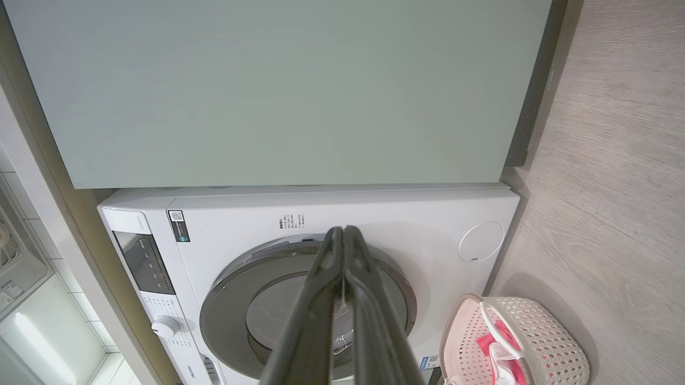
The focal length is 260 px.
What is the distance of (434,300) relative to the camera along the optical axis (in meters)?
0.683

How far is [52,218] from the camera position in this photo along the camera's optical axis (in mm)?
445

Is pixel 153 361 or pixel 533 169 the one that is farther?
pixel 153 361

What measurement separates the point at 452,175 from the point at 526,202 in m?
0.216

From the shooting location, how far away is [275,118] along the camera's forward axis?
434 millimetres

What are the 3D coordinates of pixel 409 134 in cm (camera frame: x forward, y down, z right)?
(47.9, -14.8, 12.2)

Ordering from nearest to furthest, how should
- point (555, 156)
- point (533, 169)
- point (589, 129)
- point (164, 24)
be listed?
point (164, 24) < point (589, 129) < point (555, 156) < point (533, 169)

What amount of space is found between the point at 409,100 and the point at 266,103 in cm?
24.1

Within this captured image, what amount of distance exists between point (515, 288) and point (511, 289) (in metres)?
0.012

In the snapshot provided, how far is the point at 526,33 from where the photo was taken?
42.7cm

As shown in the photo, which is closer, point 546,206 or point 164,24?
point 164,24

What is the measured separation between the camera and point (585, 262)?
46.2 centimetres

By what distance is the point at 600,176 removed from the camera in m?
0.431

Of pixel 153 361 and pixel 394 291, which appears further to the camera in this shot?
pixel 153 361

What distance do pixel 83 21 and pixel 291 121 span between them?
0.312 m

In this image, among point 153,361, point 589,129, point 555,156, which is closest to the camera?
point 589,129

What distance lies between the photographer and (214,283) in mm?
548

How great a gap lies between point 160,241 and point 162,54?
1.074 ft

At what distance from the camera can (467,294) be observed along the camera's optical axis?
561mm

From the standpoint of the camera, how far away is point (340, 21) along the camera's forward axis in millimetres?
385

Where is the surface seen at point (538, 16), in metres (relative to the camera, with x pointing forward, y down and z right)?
(0.417, -0.334, 0.326)

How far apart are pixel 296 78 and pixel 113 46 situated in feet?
0.863

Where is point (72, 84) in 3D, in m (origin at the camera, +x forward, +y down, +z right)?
(0.365, -0.195, -0.404)
